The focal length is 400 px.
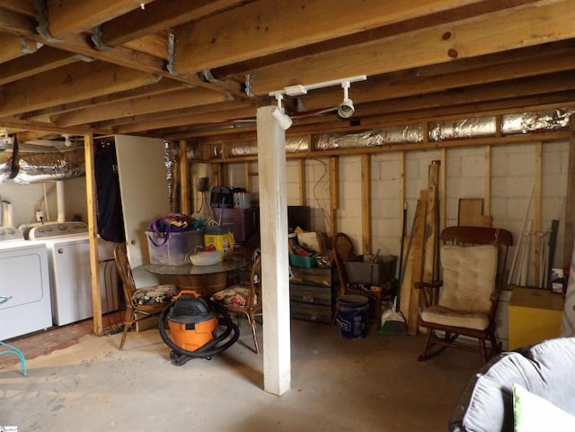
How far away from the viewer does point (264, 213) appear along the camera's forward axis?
270 cm

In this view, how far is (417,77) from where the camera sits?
2398 millimetres

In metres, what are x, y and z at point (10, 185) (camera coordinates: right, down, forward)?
(-3.44, -0.37, 4.93)

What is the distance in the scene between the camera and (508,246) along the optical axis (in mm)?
3412

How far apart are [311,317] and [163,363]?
1.54m

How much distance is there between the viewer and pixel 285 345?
2.78 meters

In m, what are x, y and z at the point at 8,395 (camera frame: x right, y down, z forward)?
(-1.97, 1.27, 2.81)

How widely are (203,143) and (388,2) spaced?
3950 millimetres

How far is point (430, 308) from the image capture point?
3.21 metres

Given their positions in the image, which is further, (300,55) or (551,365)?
(300,55)

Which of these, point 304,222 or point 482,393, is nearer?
point 482,393

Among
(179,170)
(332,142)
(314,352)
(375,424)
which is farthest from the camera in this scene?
(179,170)

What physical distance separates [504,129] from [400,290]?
1.72 meters

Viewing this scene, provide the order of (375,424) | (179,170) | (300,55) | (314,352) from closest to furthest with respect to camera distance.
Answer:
(300,55), (375,424), (314,352), (179,170)

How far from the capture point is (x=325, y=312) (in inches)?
160

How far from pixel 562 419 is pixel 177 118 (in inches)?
127

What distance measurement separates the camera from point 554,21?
150cm

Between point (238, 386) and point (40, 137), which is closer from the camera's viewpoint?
point (238, 386)

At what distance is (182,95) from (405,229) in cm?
247

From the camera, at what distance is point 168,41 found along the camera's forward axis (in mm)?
1900

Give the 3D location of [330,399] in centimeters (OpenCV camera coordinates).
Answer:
(29, 123, 267)

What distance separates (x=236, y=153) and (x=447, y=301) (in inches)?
115

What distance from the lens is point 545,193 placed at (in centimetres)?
336
